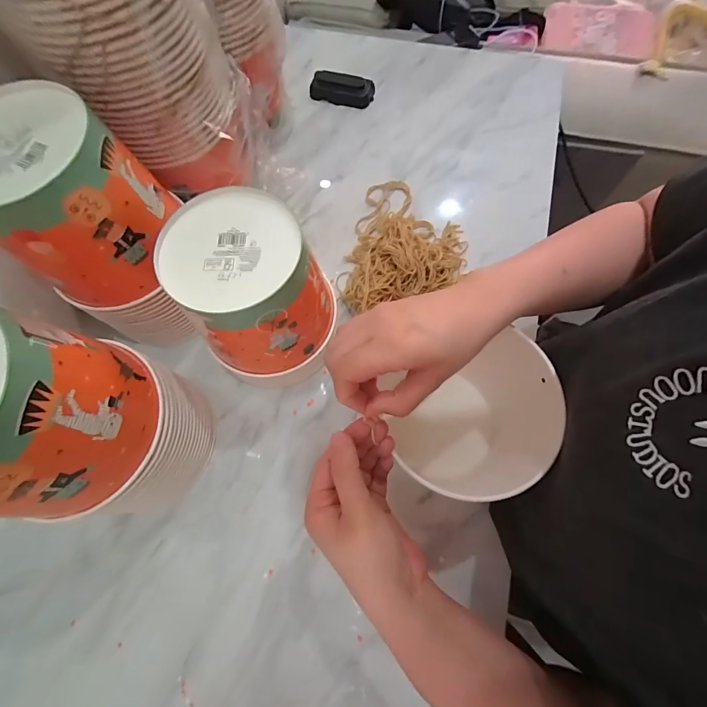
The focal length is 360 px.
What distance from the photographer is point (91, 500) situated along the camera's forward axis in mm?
297

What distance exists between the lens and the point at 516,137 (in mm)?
584

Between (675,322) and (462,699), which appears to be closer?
(675,322)

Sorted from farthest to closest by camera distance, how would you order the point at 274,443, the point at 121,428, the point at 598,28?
the point at 598,28
the point at 274,443
the point at 121,428

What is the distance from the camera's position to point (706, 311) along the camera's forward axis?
201 millimetres

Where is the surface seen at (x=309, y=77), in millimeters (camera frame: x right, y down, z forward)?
(-78, -493, 645)

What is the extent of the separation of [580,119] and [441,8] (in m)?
0.38

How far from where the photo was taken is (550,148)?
575 mm

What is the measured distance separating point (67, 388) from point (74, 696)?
1.154 feet

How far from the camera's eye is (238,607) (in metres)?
0.38

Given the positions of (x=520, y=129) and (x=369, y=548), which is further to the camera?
(x=520, y=129)

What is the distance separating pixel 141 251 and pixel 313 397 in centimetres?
24.1

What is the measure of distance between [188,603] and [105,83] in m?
0.52

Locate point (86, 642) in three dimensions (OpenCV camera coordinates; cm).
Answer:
(-27.8, 30.1, 37.7)

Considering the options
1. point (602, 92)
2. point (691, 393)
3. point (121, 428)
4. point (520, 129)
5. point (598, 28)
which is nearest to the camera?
point (691, 393)

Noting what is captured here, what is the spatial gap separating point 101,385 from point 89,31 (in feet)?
0.95

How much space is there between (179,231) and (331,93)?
1.482ft

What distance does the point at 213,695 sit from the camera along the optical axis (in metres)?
0.36

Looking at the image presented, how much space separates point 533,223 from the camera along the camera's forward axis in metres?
0.53

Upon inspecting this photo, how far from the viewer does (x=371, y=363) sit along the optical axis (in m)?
0.25

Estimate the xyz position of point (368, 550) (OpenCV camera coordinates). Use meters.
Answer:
(0.010, 0.134, 0.245)

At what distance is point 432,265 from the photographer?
18.50 inches
